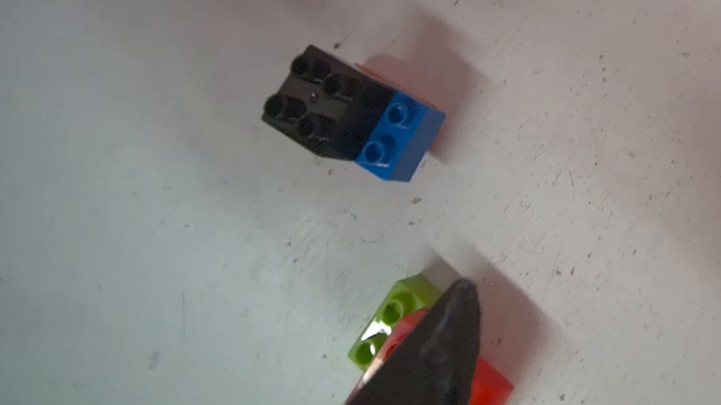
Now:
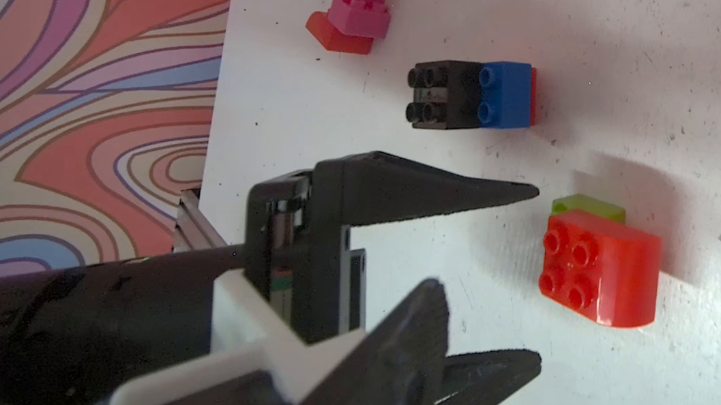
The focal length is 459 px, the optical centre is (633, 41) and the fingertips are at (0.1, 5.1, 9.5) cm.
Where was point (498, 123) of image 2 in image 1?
[381, 169]
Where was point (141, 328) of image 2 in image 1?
out of view
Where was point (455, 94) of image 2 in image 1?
[349, 115]
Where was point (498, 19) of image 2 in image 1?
[413, 21]
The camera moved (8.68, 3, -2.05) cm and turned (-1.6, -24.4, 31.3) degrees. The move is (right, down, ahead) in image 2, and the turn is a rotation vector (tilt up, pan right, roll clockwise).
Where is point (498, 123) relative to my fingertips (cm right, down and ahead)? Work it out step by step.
Match in image 1: (381, 169)
Lens distortion: small
Without the rotation = (381, 169) rotated by (1.6, 24.4, -31.3) degrees = (676, 196)
Parallax in x = 676 − 498 = 178 px
Pixels from centre = 676 − 633 = 43 px
Depth = (focal length × move right − pixels from centre × move ahead) ÷ parallax = (459 × 8.68 − 43 × (-2.05)) ÷ 178 = (3984.12 − (-88.15)) ÷ 178 = 4072.27 ÷ 178 = 22.9 cm
Right of the camera ≈ -6.7 cm
Down from the camera ≈ 3.8 cm
From the fingertips = (right, down, depth) − fingertips = (-6.7, 3.8, 22.9) − (0.1, 5.1, 9.5) = (-6.8, -1.3, 13.4) cm
Between the fingers? no
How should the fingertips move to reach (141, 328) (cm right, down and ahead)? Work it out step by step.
Match in image 1: out of view, so can't triangulate
Estimated depth ≈ 15.1 cm
Right of the camera ≈ -16.2 cm
Down from the camera ≈ 8.9 cm
From the fingertips = (right, down, depth) − fingertips = (-16.2, 8.9, 15.1) − (0.1, 5.1, 9.5) = (-16.3, 3.8, 5.6) cm
Between the fingers? no
